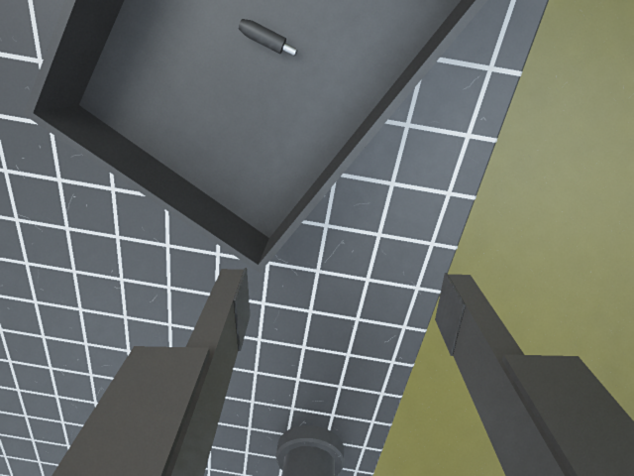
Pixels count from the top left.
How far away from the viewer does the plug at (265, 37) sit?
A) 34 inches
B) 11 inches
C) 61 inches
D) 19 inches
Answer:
B) 11 inches
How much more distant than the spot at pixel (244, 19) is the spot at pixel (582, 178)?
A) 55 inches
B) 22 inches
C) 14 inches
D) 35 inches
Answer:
D) 35 inches
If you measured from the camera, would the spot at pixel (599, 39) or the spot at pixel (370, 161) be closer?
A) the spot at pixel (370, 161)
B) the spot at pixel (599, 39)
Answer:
A) the spot at pixel (370, 161)
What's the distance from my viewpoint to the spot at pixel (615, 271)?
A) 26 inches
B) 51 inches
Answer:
B) 51 inches
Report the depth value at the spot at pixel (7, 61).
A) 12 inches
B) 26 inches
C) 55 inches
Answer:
A) 12 inches
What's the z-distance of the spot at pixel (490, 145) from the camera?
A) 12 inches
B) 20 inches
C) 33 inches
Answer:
A) 12 inches
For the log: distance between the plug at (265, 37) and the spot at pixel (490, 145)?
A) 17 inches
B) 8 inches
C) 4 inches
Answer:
B) 8 inches
